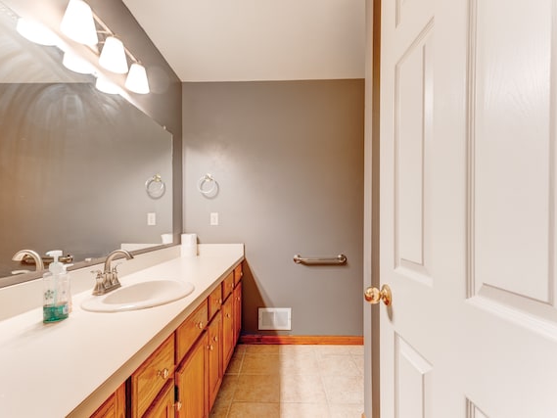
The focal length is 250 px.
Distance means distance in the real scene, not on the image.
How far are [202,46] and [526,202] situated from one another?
2.24 m

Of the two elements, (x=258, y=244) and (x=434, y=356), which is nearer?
(x=434, y=356)

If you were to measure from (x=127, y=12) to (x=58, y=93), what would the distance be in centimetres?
92

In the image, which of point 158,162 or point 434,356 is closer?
point 434,356

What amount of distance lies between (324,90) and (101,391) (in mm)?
2537

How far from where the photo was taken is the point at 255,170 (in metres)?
2.41

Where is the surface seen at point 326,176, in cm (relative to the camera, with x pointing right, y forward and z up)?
(45, 241, 31)

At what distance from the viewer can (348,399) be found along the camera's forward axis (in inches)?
65.4

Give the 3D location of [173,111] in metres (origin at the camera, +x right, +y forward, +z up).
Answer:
(-0.93, 2.26, 0.87)

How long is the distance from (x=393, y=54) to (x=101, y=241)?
1529mm

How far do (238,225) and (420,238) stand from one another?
193 centimetres

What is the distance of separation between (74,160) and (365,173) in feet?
4.48

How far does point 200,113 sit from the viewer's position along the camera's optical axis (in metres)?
2.42

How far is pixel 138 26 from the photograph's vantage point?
5.70ft

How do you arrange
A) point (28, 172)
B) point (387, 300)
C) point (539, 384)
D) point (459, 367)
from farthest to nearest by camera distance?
point (28, 172), point (387, 300), point (459, 367), point (539, 384)

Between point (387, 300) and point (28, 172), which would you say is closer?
point (387, 300)

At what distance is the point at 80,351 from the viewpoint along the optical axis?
2.11 ft

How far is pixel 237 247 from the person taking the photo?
238 centimetres

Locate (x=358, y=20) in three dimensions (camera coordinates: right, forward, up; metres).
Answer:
(0.54, 1.73, 1.28)

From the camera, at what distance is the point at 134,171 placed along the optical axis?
5.56 feet

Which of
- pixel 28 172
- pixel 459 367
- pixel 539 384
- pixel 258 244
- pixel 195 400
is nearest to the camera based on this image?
pixel 539 384

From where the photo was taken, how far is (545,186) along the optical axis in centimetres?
34

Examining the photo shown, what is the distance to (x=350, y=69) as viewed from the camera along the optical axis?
2.26 m
